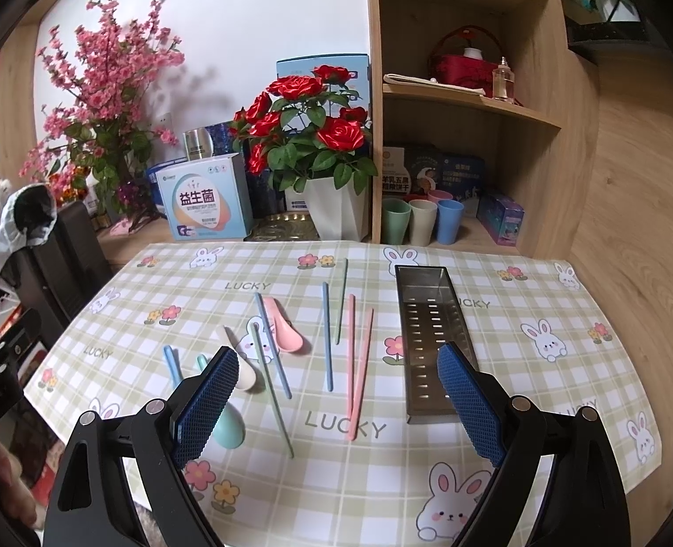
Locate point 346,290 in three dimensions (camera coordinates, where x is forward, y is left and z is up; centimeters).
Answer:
(49.0, -1.8, -3.0)

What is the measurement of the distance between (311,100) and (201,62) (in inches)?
27.33

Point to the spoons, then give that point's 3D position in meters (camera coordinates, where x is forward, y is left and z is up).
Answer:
[282,324], at (0.404, 0.082, -0.078)

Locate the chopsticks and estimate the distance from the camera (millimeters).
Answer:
(351,353), 369 millimeters

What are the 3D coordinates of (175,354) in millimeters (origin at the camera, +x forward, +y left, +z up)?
(365, 256, -128)

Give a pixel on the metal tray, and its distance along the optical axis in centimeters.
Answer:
(428, 329), 40.2 centimeters

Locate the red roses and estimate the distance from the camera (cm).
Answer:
(308, 113), 40.7 cm

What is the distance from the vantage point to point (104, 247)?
0.81 meters

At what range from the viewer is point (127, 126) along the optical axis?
682 millimetres

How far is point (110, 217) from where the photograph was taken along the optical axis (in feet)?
3.18

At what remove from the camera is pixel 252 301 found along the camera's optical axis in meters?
0.47

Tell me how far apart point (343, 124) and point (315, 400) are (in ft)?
1.45

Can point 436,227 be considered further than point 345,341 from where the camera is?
Yes

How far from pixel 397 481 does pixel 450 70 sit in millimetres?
843

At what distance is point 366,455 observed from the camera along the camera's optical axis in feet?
0.81

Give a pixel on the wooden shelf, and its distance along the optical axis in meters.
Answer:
(471, 99), 0.393 meters

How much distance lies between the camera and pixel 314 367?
35.2cm

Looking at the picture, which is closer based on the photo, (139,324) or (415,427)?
(415,427)

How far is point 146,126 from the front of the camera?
2.673 ft

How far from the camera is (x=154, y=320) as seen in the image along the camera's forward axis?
426mm

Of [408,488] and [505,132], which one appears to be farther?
[505,132]

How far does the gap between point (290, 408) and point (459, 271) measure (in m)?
0.42
